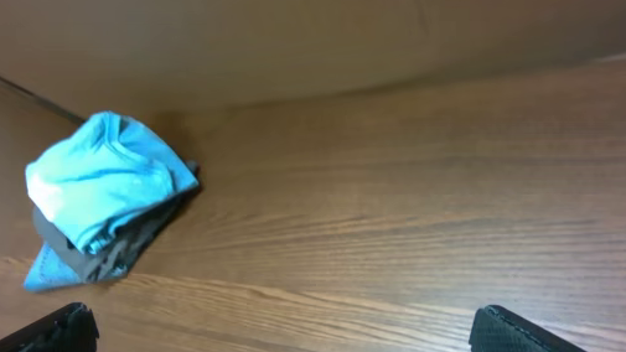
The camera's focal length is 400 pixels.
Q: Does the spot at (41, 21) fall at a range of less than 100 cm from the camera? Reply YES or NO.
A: YES
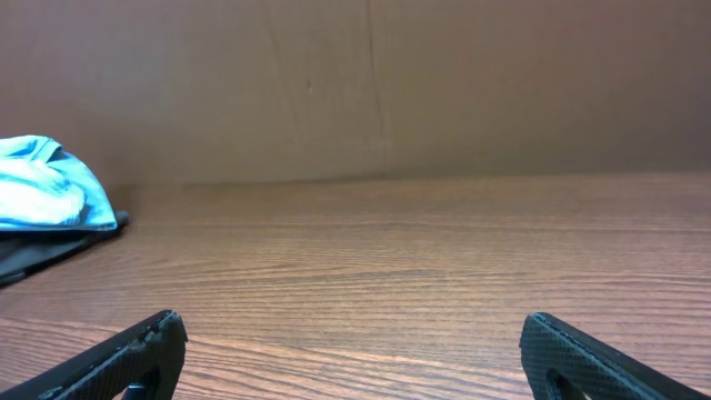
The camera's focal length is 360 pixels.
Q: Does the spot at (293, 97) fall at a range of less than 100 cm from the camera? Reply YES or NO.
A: YES
